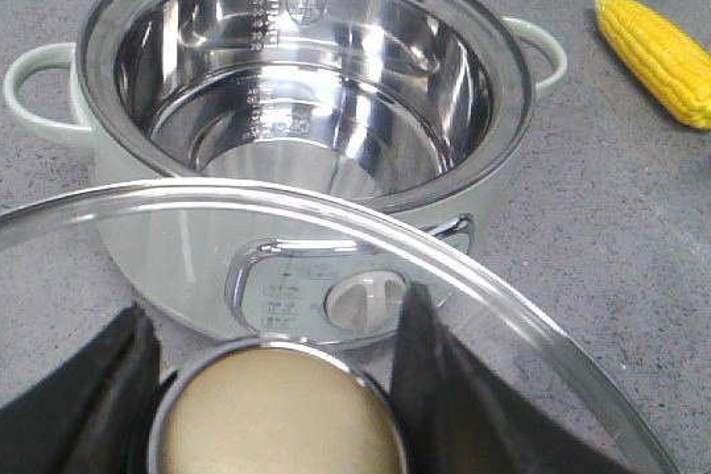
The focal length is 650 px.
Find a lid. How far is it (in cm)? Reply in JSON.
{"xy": [277, 456], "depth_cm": 9.3}
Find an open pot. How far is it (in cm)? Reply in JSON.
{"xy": [302, 99], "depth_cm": 45.1}
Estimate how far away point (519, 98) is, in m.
0.326
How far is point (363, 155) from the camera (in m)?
0.445
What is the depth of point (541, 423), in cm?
8.3
